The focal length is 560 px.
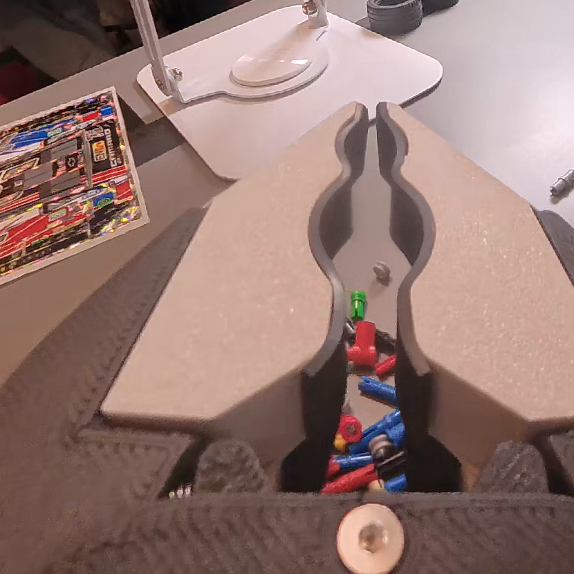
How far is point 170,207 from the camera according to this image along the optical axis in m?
0.327

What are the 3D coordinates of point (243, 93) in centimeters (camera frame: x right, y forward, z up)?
(-3.0, 37.8, 13.7)

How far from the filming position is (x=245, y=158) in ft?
1.095

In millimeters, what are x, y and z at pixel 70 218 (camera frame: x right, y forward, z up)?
(-122, 346, 45)

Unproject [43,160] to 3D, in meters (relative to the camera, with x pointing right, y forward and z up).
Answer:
(-0.163, 0.402, 0.092)

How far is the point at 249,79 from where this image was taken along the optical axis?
1.252 feet

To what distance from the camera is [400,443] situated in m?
0.194

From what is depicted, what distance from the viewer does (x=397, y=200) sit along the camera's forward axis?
4.00 inches

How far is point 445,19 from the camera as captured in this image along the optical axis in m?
0.395

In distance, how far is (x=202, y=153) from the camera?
0.349 metres

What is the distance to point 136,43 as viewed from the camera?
2.530 metres

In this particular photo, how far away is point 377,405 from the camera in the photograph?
0.691ft
